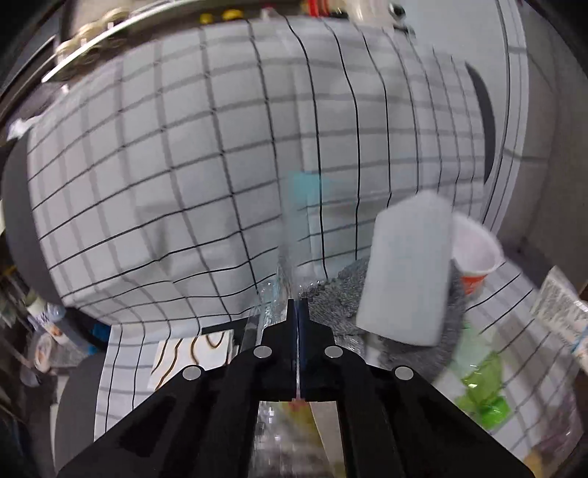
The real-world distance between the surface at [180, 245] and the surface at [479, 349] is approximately 28.1 cm.
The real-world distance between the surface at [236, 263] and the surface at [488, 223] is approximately 57.2 cm.
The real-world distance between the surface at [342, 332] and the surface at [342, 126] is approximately 19.4 cm.
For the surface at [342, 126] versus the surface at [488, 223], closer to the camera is the surface at [342, 126].
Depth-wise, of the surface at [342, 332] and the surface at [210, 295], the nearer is the surface at [342, 332].
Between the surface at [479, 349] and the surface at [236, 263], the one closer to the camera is the surface at [479, 349].
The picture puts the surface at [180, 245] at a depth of 19.7 cm.
